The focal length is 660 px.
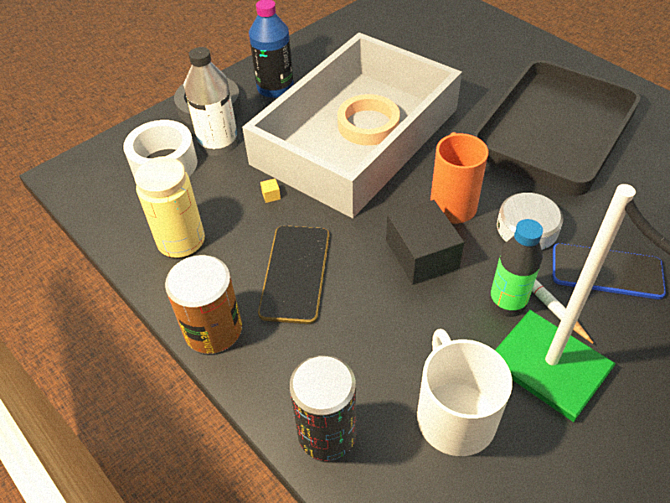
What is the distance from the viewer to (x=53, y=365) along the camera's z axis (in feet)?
5.82

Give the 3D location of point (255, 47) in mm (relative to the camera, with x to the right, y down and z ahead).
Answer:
(-129, -332, 1075)

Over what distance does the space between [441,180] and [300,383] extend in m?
0.38

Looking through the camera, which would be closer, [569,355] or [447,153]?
[569,355]

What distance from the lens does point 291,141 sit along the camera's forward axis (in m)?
1.06

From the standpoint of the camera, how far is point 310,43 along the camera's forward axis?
1.25m

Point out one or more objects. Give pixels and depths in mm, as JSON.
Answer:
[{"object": "can", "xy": [204, 303], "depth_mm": 739}, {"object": "bottle", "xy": [517, 269], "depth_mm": 770}]

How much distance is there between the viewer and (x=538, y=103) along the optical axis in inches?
43.58

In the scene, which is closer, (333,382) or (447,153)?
(333,382)

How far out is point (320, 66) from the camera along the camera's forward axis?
1.07m

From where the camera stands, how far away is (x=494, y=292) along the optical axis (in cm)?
83.1

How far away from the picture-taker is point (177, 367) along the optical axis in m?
1.76

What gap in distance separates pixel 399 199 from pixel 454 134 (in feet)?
0.43

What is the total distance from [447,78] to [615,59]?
1844mm

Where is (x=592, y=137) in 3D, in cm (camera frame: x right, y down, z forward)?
(40.9, -18.0, 104.9)

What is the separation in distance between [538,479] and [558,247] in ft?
1.07

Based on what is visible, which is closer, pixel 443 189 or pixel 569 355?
pixel 569 355

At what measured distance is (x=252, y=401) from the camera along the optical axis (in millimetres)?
778
